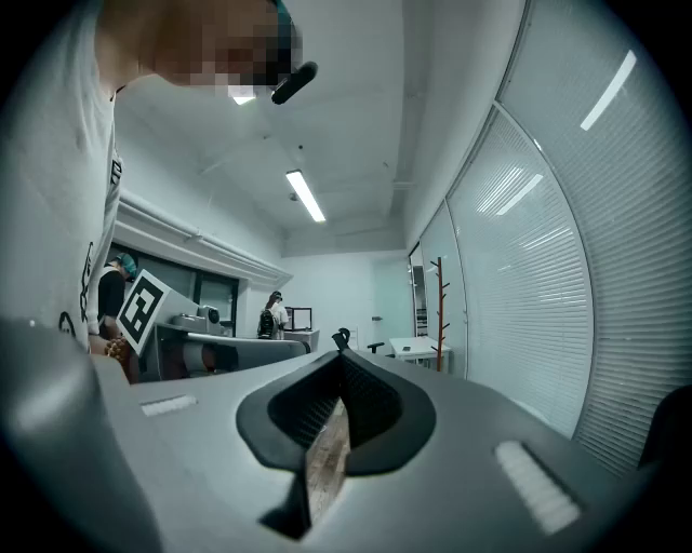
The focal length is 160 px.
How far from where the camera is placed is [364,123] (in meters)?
1.747

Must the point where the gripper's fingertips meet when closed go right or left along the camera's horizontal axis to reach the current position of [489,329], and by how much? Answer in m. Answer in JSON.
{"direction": "right", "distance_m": 1.179}

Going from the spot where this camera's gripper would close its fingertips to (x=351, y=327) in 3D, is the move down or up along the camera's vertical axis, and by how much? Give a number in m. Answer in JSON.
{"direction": "down", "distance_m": 1.314}

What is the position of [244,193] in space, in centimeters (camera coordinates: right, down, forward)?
(-213.9, -163.7, 294.8)

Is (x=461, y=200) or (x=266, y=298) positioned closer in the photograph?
(x=461, y=200)

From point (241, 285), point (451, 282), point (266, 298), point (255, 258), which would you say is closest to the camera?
point (451, 282)

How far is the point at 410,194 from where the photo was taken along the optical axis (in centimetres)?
312.1

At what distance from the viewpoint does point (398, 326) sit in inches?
142.09

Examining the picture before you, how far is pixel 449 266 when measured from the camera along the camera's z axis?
1.779 metres

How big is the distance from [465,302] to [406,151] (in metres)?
2.431

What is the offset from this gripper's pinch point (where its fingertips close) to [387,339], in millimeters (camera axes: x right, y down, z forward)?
(992, 1568, 3470)

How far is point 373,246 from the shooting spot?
4134 mm

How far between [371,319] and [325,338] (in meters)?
1.207

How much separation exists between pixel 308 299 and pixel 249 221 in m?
2.327

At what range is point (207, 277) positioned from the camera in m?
2.615

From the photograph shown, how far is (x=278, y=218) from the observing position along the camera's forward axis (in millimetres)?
4035

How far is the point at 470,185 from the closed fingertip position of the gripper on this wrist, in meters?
1.782

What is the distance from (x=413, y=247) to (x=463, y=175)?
221.0cm

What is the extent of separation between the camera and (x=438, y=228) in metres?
2.025

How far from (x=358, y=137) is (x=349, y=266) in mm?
2805

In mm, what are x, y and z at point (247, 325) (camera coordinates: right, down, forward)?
(-2195, 1228, 3201)

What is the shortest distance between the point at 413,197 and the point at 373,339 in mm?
3230

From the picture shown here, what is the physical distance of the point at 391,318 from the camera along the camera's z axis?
3.674m

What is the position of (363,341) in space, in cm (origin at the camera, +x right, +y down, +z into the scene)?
(43.1, 168.5, 364.4)

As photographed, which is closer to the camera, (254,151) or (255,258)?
(254,151)

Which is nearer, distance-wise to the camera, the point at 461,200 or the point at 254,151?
the point at 461,200

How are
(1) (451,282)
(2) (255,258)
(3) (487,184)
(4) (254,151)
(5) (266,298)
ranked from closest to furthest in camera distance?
1. (3) (487,184)
2. (1) (451,282)
3. (4) (254,151)
4. (2) (255,258)
5. (5) (266,298)
